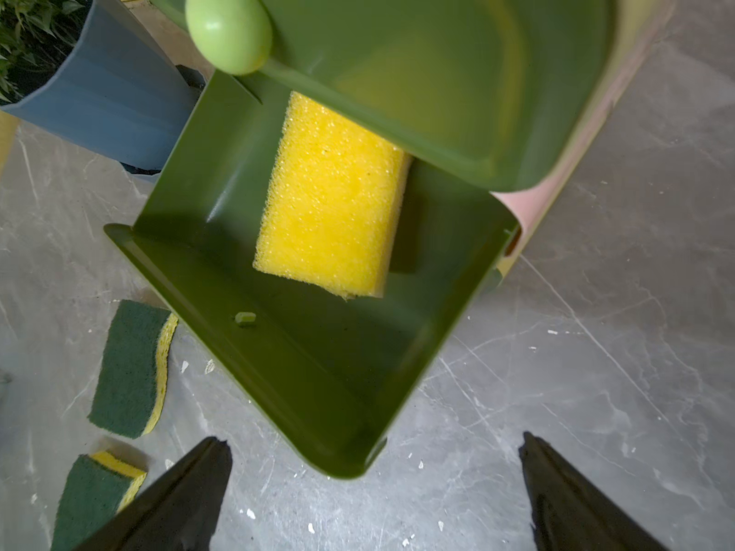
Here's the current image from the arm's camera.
What depth would a depth sensor at the camera report for the spot at (164, 72)? Report lengths in m. Digits only.
0.300
What distance separates the spot at (541, 395) from the camera? Report lengths in m. Digits only.
0.217
From this vantage point, how far off is the spot at (20, 333)? Report lengths in m. Digits only.
0.379
Need depth of the spot at (362, 48) from the camera. Report lengths in m. Digits only.
0.078
Could you work out the distance between the spot at (541, 395) and the spot at (20, 333)? Report lengths in m. Digits only.
0.572
